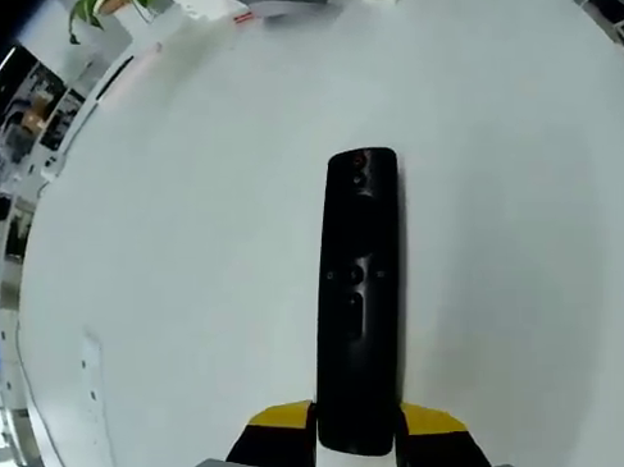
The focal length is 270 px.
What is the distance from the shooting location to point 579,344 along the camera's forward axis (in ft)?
0.26

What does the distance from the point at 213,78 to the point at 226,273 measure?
198mm

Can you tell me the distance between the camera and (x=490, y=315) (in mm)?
103

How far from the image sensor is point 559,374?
0.08 meters

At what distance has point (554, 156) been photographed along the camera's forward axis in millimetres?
113

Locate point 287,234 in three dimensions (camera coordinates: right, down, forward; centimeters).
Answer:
(-1.3, 0.1, 14.6)

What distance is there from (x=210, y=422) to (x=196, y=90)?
0.28 m

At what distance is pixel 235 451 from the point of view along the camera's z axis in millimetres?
62

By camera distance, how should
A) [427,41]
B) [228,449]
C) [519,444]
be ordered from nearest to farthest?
[519,444] < [228,449] < [427,41]

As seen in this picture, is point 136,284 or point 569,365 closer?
point 569,365

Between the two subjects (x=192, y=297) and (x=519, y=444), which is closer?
(x=519, y=444)

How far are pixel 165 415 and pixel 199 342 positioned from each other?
0.07 meters

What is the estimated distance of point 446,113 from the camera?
142mm

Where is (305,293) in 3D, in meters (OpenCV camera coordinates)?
(-0.004, 0.030, 0.134)

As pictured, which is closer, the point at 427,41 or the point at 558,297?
the point at 558,297

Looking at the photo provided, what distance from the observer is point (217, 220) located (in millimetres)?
165

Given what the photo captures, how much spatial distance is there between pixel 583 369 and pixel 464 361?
78mm

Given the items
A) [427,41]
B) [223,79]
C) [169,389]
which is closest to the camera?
[169,389]

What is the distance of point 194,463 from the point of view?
0.405 feet

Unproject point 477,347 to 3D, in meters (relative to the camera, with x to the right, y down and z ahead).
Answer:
(0.076, 0.052, 0.101)

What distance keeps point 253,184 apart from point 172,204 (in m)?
0.07

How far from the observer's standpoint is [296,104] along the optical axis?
17.6 cm

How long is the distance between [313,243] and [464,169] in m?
0.09
